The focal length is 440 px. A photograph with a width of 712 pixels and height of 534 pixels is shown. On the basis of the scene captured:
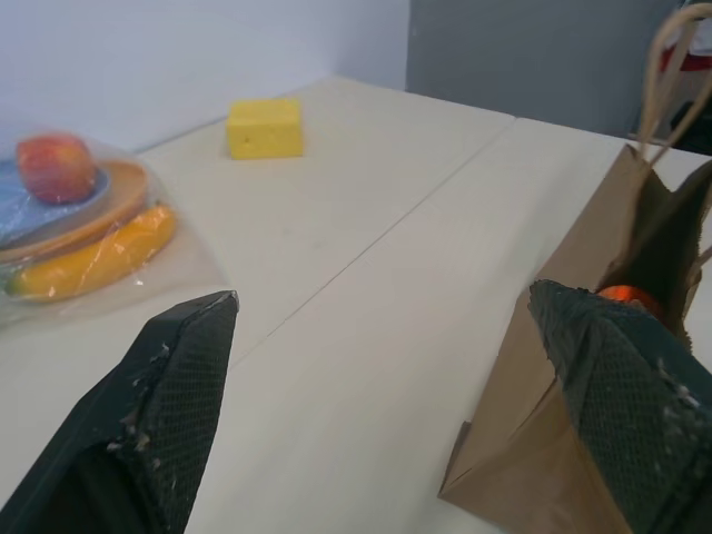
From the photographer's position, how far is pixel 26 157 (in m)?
0.431

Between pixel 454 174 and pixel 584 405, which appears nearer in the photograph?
pixel 584 405

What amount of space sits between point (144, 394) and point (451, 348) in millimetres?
305

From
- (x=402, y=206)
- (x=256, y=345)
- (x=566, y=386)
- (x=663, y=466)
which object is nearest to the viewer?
(x=663, y=466)

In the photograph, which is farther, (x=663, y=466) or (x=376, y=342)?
(x=376, y=342)

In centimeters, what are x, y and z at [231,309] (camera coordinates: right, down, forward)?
(-2.8, 0.9, 9.9)

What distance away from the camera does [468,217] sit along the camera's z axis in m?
0.481

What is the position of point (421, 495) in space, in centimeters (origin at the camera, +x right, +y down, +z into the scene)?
(3.9, 13.5, 25.9)

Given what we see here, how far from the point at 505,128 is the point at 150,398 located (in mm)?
704

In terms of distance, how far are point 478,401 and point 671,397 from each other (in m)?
0.262

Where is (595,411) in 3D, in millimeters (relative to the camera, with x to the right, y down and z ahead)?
(43, 26, 79)

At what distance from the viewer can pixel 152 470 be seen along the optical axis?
0.200ft

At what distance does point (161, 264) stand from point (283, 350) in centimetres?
17.0

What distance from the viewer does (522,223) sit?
470 millimetres

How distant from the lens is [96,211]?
1.359 feet

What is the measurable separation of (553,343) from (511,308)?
29.5cm

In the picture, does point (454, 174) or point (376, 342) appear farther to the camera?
point (454, 174)

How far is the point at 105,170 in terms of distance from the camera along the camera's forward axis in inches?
19.04

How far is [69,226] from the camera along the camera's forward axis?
392 millimetres

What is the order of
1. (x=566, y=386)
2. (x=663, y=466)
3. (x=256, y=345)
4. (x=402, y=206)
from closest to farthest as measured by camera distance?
(x=663, y=466) → (x=566, y=386) → (x=256, y=345) → (x=402, y=206)

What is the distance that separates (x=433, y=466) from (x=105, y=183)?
421mm

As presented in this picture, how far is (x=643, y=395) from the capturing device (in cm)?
6.6

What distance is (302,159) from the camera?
59.9cm
